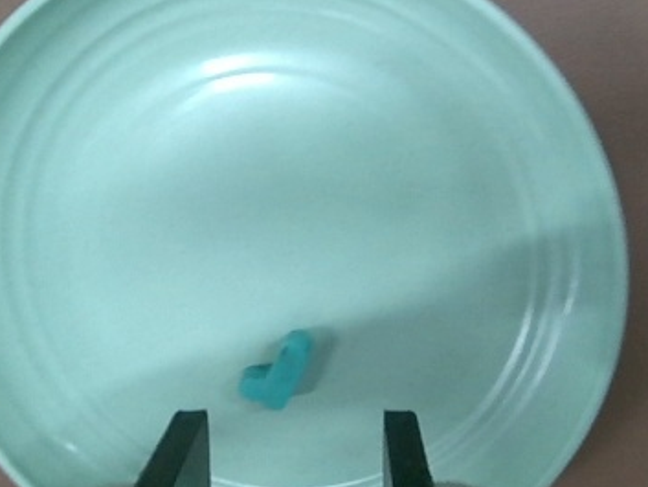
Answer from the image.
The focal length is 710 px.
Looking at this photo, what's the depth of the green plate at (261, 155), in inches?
Roughly 8.2 in.

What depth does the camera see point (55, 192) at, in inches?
It's roughly 8.4 in from the lens.

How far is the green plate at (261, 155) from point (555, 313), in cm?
Approximately 9.6 cm.

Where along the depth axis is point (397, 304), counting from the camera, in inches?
Roughly 8.5 in from the viewpoint.

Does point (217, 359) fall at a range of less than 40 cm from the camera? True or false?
true

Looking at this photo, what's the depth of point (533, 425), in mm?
211 mm, roughly.

